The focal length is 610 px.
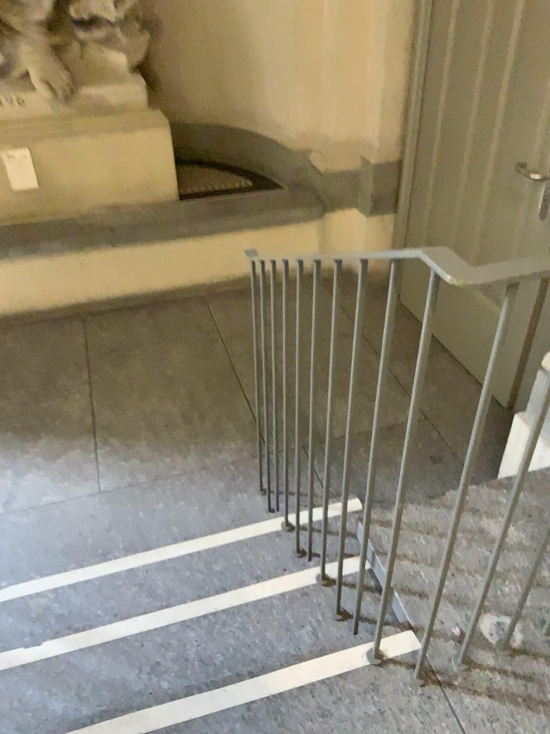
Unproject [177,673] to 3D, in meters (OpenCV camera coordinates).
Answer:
(-0.24, 0.77, 1.52)

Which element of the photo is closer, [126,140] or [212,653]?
[212,653]

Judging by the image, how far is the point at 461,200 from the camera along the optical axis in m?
2.80

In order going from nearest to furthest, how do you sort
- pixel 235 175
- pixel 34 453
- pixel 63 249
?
pixel 34 453 → pixel 63 249 → pixel 235 175

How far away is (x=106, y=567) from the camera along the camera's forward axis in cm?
196

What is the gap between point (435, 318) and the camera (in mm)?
3105

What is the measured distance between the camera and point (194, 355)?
3.19 meters

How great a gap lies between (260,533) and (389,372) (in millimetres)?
1238

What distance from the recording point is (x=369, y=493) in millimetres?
1368

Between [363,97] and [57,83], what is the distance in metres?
1.61

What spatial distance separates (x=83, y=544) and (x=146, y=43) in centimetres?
269

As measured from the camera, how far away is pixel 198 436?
2.69 metres

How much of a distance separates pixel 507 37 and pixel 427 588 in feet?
6.56

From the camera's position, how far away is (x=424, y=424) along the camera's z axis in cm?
263

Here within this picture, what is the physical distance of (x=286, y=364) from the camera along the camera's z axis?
1739 millimetres

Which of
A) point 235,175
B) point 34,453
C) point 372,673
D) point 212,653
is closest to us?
point 372,673

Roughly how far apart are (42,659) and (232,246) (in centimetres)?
261

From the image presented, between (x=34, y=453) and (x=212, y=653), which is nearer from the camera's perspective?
(x=212, y=653)

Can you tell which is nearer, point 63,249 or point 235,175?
point 63,249

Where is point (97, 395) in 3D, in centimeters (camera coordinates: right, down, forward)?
(-86, 15, 293)

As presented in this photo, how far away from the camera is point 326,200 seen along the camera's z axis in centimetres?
364

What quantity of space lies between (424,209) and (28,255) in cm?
208

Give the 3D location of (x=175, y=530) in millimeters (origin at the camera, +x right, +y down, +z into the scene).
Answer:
(-378, 617, 2277)
